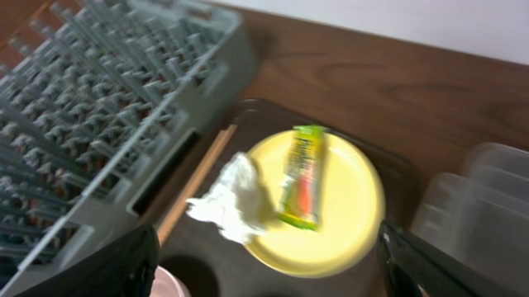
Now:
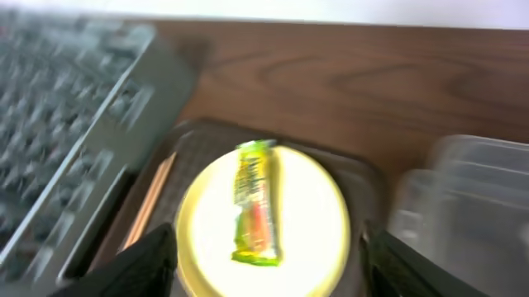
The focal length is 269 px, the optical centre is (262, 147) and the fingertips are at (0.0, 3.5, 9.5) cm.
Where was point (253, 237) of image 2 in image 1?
[298, 203]
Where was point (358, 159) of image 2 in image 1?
[398, 157]
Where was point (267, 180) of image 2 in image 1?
[317, 160]
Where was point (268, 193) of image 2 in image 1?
[316, 171]
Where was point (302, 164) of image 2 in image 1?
[351, 152]
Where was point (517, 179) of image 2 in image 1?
out of view
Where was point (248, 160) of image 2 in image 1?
[302, 140]
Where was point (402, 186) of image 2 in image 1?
[433, 185]
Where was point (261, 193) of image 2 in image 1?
[310, 170]
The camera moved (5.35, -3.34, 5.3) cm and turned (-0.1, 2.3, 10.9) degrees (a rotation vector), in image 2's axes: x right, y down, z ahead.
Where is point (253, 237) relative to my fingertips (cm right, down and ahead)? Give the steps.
Match in image 1: (298, 203)
Lens distortion: small
With the camera's turn undone = (298, 203) rotated by (0.1, -2.3, -10.9) degrees = (297, 195)
Parallax in x = 297 - 253 = 44 px
Pixels from centre = 297 - 262 = 35 px
Depth = (focal length * move right - pixels from centre * move ahead) / parallax = (269 * 5.35 - 35 * 5.3) / 44 = (1439.15 - 185.5) / 44 = 1253.65 / 44 = 28.5 cm
Right of the camera = (x - centre x) * depth / focal length = (253 - 262) * 28.5 / 269 = -1.0 cm
Down from the camera = (y - centre y) * depth / focal length = (237 - 147) * 28.5 / 269 = 9.5 cm
Offset = (right, down, depth) - fingertips = (-1.0, 9.5, 28.5) - (0.0, 3.5, 9.5) = (-1.0, 6.0, 19.0) cm
Between the fingers? no
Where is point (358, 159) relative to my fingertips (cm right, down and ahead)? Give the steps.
Match in image 1: (398, 157)
Lens distortion: small
With the camera's turn undone = (398, 157) rotated by (0.1, -2.3, -10.9) degrees = (384, 132)
Parallax in y = 132 - 159 = -27 px
Pixels from centre = 132 - 147 = -15 px
Depth = (focal length * move down - pixels from centre * move ahead) / parallax = (269 * (-3.34) - (-15) * 5.3) / (-27) = (-898.46 - (-79.5)) / (-27) = -818.96 / (-27) = 30.3 cm
Right of the camera = (x - centre x) * depth / focal length = (358 - 262) * 30.3 / 269 = 10.8 cm
Down from the camera = (y - centre y) * depth / focal length = (159 - 147) * 30.3 / 269 = 1.4 cm
Offset = (right, down, depth) - fingertips = (10.8, 1.4, 30.3) - (0.0, 3.5, 9.5) = (10.8, -2.1, 20.8) cm
Between the fingers? no
